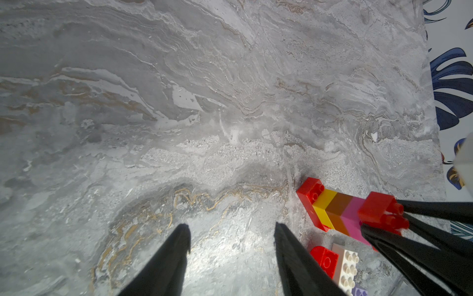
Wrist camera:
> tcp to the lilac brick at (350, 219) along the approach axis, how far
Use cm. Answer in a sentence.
Along the gripper's pointing direction, the lilac brick at (350, 219) lies ahead of the fingertips by 6.2cm.
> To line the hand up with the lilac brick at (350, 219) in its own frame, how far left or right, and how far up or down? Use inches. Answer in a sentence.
The in-plane displacement from the gripper axis to the lilac brick at (350, 219) amounts to 5.1in to the right and 2.6in down.
